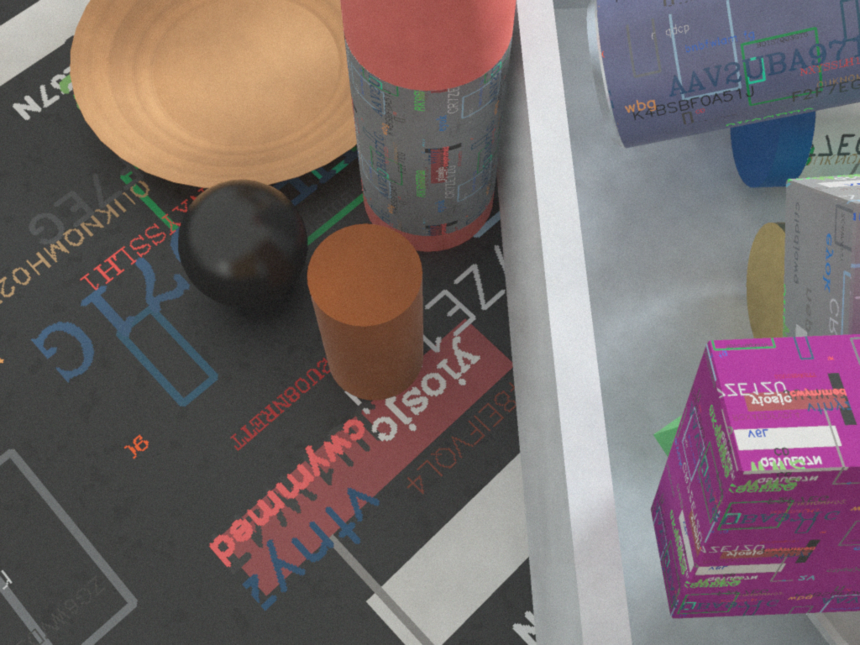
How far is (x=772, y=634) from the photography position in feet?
1.261

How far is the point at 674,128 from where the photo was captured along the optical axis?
1.279ft

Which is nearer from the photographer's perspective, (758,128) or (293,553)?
(293,553)

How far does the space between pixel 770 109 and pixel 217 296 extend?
24.0 cm

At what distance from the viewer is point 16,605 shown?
0.392m

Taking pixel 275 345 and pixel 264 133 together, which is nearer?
pixel 275 345

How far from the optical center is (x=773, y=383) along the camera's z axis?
0.789 feet

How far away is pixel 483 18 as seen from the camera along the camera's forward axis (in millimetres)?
328

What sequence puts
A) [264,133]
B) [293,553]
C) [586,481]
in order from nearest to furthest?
[586,481] < [293,553] < [264,133]

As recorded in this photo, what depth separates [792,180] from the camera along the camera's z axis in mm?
344

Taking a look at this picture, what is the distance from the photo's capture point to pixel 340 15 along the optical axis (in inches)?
19.98

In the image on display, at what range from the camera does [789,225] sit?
0.346m

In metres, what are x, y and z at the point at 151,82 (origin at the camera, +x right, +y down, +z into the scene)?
(-0.143, -0.123, 0.494)

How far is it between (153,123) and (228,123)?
0.119 feet

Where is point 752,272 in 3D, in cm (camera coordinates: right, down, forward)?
(14.5, -2.3, 43.5)

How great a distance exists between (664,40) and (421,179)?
0.362ft

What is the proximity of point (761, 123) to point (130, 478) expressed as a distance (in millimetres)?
321
